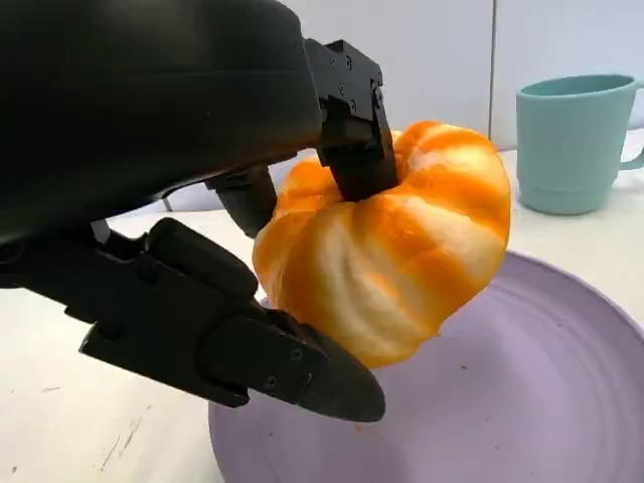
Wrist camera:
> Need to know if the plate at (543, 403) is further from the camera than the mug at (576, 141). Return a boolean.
false
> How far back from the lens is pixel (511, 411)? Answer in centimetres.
approximately 18 cm
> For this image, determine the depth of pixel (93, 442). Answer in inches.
approximately 8 in
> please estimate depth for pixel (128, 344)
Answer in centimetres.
approximately 8 cm
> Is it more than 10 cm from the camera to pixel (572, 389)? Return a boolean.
true
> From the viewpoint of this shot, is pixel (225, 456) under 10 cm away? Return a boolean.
false
